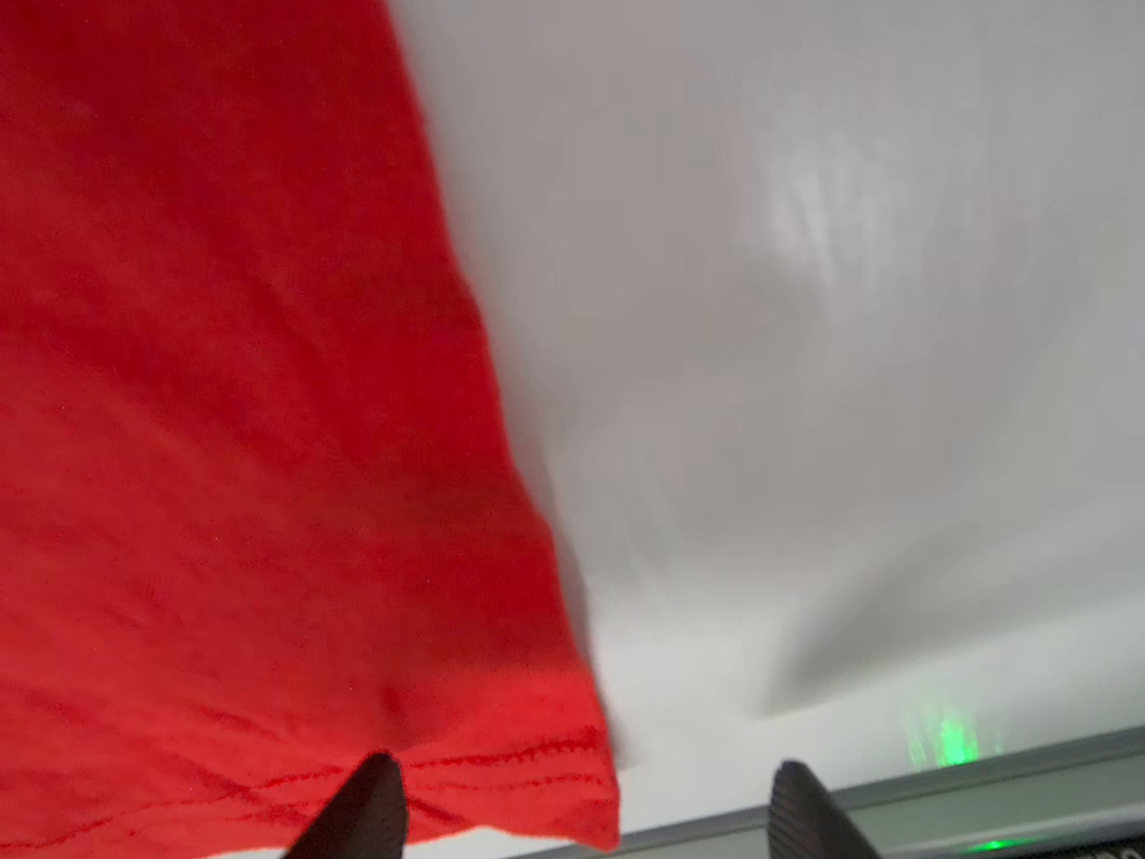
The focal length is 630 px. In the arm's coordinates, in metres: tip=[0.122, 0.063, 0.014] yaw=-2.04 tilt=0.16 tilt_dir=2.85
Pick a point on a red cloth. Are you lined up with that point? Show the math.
Red cloth: at (116, 544)
Where the gripper would land: (575, 726)
Offset right in the image ≈ -0.059 m
Offset up in the image ≈ 0.041 m
Image right, in the arm's axes = (cos(yaw), sin(yaw)) = (cos(-2.04), sin(-2.04)) = (-0.452, -0.892)
Image up, in the arm's axes = (-sin(yaw), cos(yaw)) = (0.892, -0.452)
Move = offset right × image right + offset up × image up = -0.059 × (-0.452, -0.892) + 0.041 × (0.892, -0.452) = (0.063, 0.034) m
Goal = tip + move = (0.122, 0.063) + (0.063, 0.034) = (0.185, 0.097) m
Distance to move = √(0.063² + 0.034²) = 0.072 m
Lined up (within 0.02 m)? 0.072 ≥ 0.02, so no
